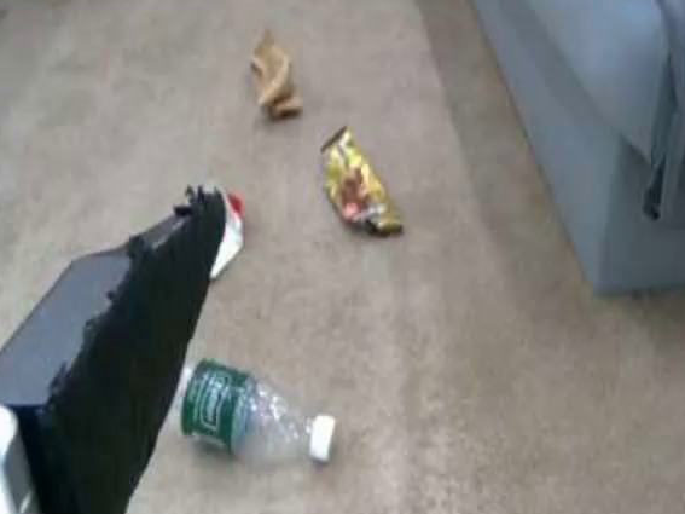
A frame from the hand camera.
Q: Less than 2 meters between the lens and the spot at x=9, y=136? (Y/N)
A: Y.
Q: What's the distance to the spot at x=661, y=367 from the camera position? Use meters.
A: About 0.627 meters.
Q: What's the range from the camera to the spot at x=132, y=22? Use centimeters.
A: About 136.3 centimeters.
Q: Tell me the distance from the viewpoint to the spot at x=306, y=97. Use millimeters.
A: About 1085 millimeters.
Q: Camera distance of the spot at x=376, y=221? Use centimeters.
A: About 81.5 centimeters.
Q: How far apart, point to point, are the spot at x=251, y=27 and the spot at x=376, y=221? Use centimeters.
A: About 63.7 centimeters.
